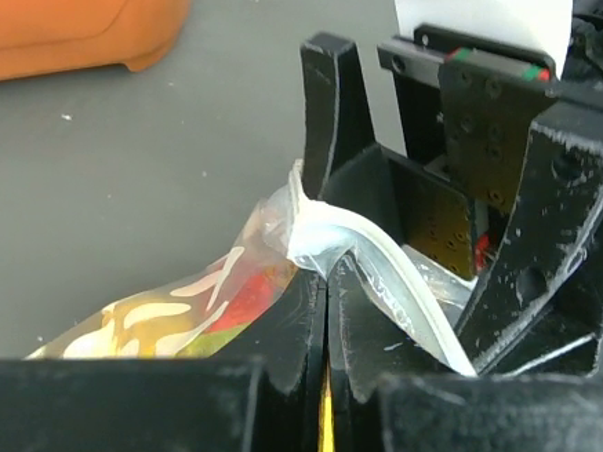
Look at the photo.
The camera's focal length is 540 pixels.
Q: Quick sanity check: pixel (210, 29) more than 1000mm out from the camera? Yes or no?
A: no
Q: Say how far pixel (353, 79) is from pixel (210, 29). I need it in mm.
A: about 292mm
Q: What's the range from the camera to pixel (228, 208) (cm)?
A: about 38.3cm
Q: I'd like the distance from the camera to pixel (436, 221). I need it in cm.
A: about 20.2cm
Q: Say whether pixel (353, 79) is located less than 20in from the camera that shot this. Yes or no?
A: yes
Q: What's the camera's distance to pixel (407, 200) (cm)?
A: about 21.0cm
